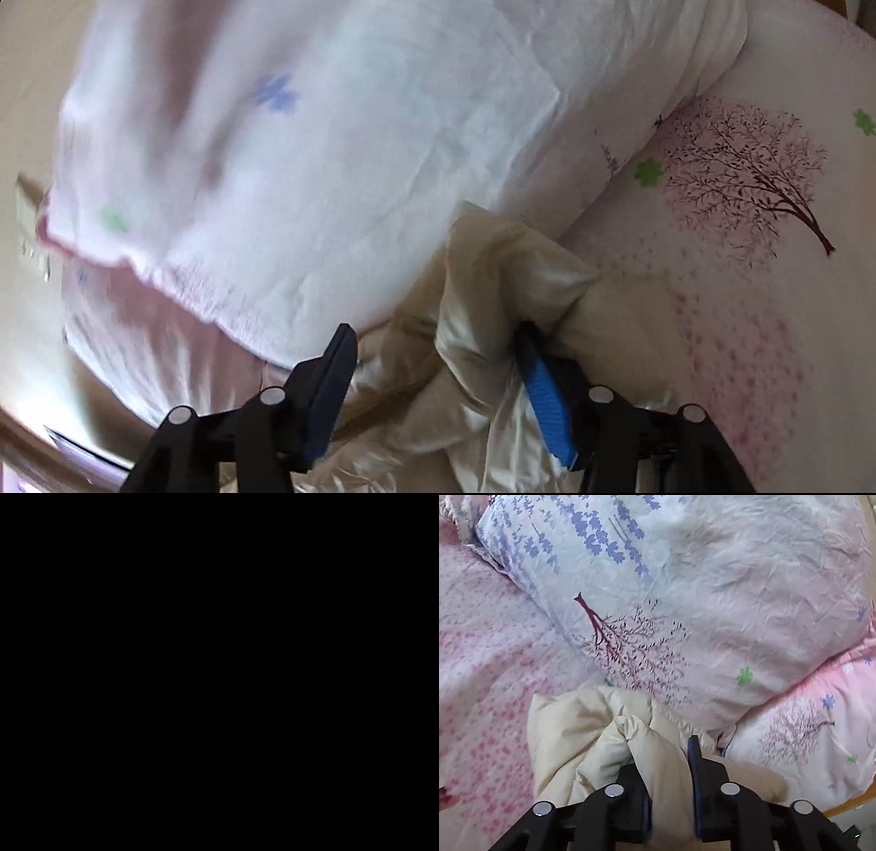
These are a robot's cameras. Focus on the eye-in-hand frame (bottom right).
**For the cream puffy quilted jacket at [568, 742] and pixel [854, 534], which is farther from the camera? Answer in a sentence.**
It's pixel [854, 534].

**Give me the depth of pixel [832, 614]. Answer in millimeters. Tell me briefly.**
Roughly 215 millimetres.

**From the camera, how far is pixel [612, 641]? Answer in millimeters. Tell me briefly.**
Approximately 190 millimetres.

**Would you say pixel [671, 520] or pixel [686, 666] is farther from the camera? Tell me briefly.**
Farther: pixel [686, 666]

